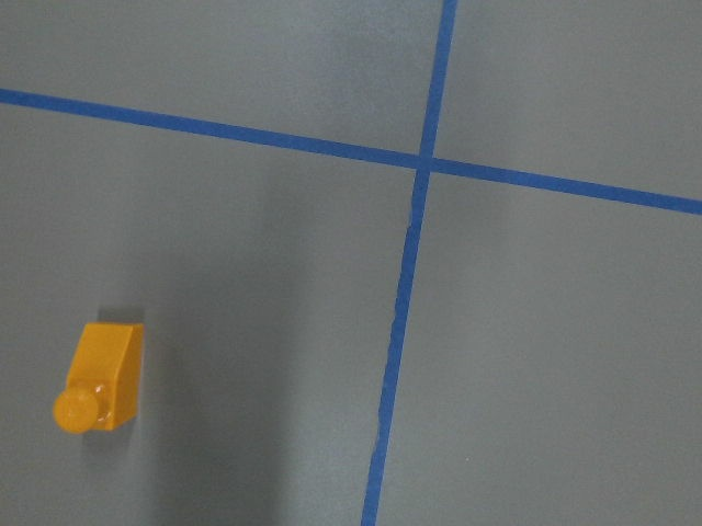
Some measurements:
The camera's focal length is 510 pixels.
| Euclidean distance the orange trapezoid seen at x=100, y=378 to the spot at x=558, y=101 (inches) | 14 |
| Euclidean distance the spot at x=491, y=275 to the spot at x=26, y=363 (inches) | 13 |
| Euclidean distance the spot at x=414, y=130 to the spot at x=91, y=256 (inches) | 9 |
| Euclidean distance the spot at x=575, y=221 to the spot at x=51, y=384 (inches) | 15 |
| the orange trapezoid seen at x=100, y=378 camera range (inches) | 12 |
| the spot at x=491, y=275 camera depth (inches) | 14 |
